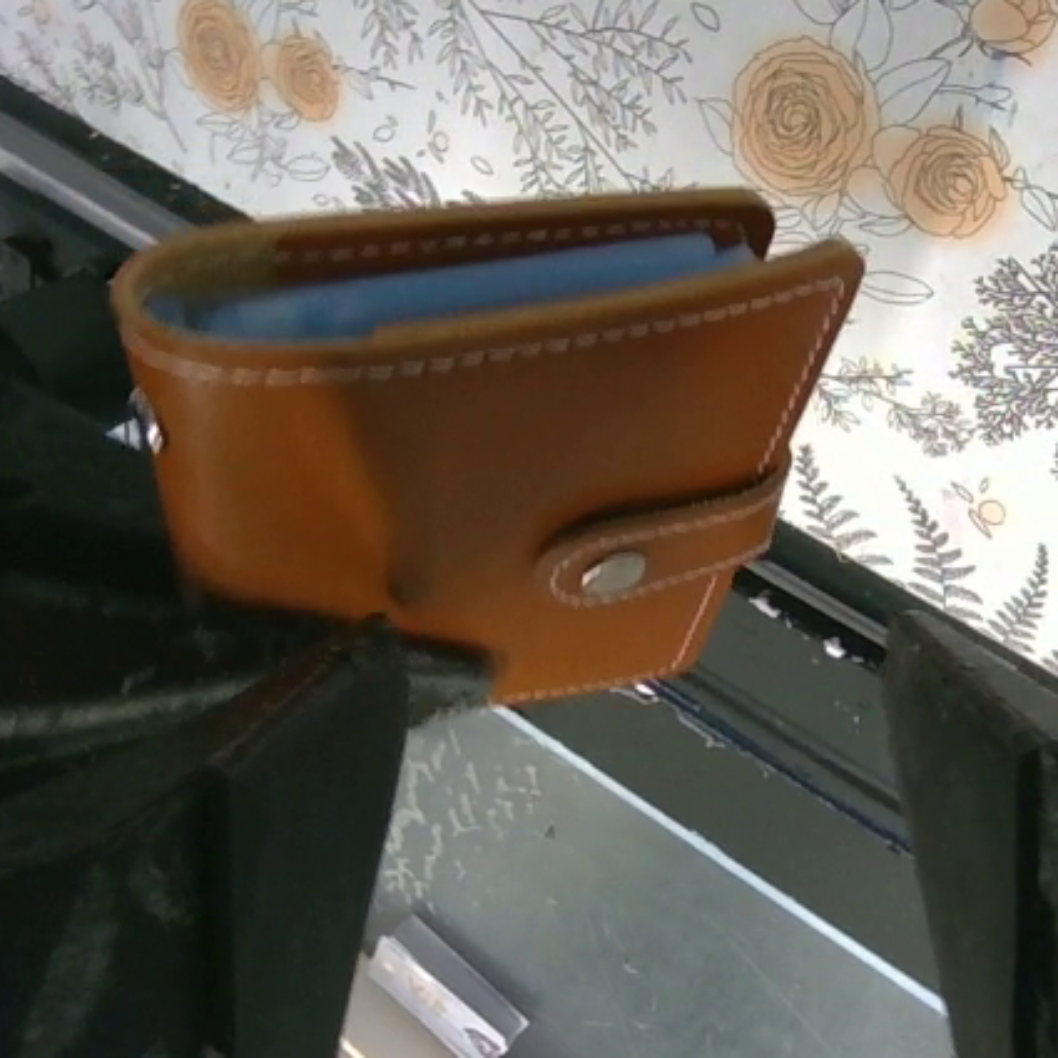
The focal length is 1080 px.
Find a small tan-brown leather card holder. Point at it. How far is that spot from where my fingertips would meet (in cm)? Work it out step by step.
Where the fingertips would meet: pixel (644, 635), depth ~ 14.9 cm
Small tan-brown leather card holder: pixel (489, 476), depth ~ 12.7 cm
Ahead = object depth - fingertip depth = 12.7 - 14.9 = -2.2 cm
Right of the fingertips ~ -1.8 cm
Down from the fingertips ~ -2.1 cm
Total distance = sqrt(ahead**2 + right**2 + down**2) = sqrt((-2.2)**2 + (-1.8)**2 + (-2.1)**2) = 3.5 cm
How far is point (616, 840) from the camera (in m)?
0.453
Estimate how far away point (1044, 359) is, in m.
0.270
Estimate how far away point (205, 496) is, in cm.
11.6
